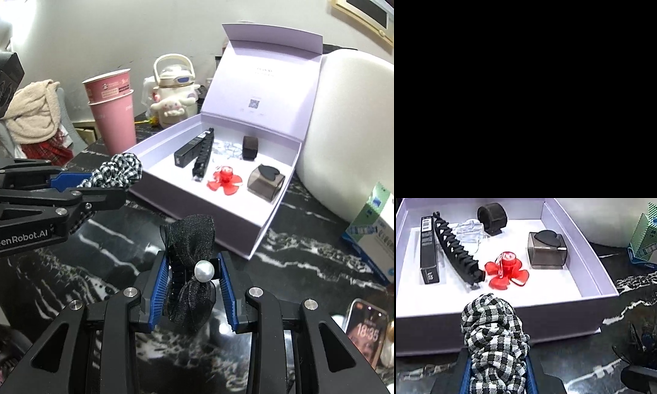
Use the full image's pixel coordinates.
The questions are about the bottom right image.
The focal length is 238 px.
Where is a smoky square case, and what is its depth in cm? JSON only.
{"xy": [548, 249], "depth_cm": 27.8}
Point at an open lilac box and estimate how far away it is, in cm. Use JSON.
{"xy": [433, 328], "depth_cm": 18.9}
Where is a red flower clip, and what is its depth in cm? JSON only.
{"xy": [507, 272], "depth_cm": 27.4}
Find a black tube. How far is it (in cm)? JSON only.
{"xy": [429, 253], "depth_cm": 26.9}
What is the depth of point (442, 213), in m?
0.341
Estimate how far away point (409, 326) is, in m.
0.182
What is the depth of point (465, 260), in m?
0.257
